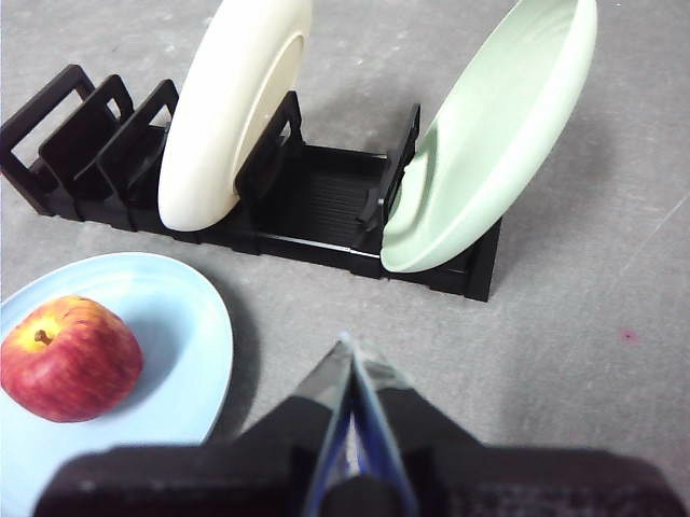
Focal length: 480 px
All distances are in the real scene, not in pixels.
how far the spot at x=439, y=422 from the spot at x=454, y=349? about 0.243 m
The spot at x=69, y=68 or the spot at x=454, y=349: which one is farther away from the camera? the spot at x=69, y=68
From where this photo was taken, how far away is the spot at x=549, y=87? about 0.211 m
